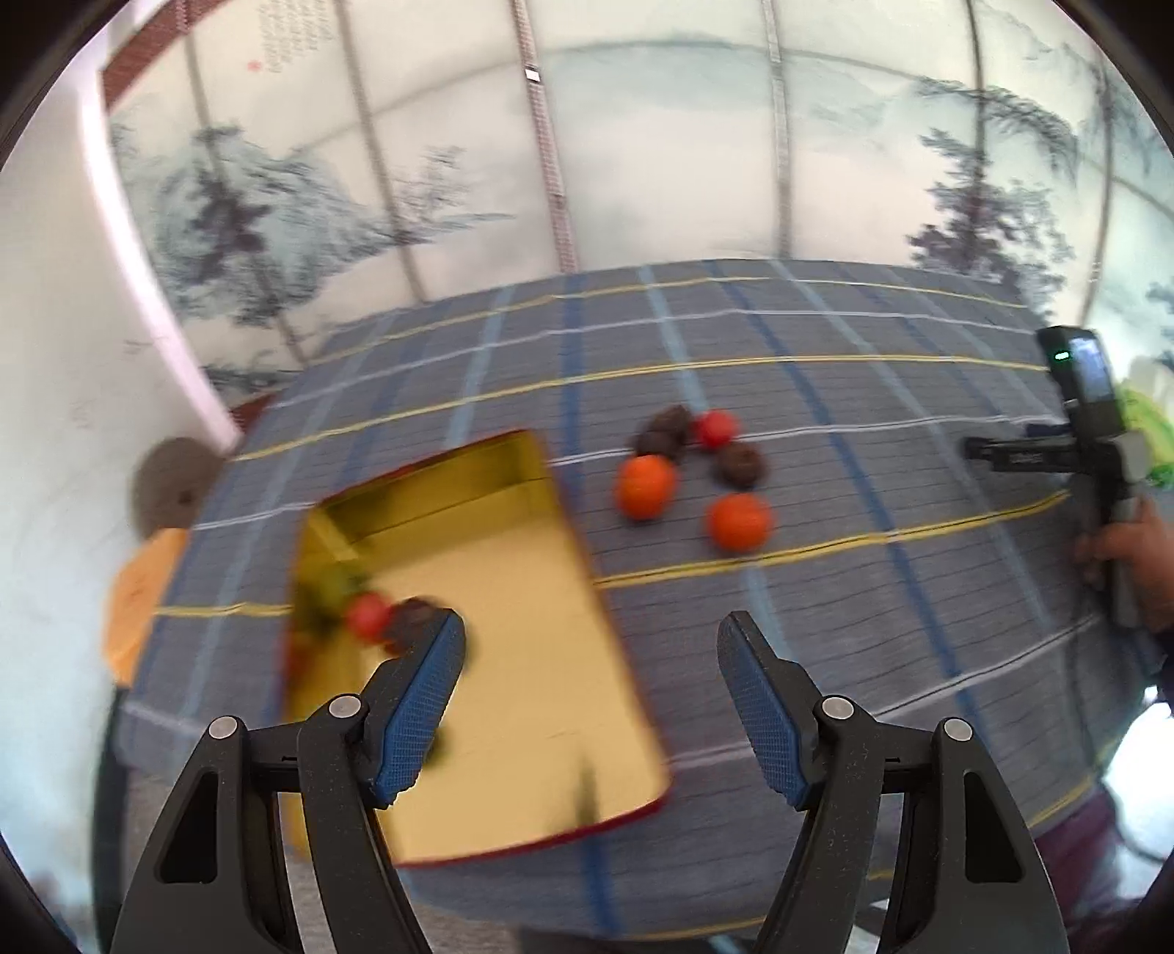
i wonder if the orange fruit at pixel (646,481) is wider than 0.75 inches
Yep.

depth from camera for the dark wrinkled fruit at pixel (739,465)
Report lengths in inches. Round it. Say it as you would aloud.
Eleven inches.

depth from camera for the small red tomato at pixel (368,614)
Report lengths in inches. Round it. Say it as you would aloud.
Nine inches.

